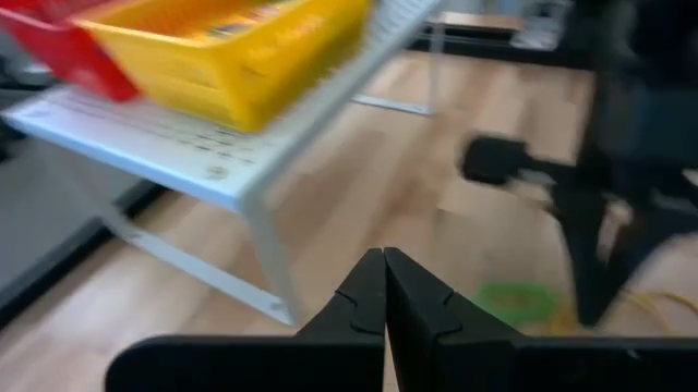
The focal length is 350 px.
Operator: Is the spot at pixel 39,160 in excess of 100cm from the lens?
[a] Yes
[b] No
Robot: a
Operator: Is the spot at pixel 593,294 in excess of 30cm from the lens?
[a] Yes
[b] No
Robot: b
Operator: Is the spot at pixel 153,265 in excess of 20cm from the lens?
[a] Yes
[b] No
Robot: a
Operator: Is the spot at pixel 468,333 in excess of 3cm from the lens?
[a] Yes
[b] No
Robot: a
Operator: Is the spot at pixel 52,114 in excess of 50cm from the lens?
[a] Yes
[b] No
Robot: b
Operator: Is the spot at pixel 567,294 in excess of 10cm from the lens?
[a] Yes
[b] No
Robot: a
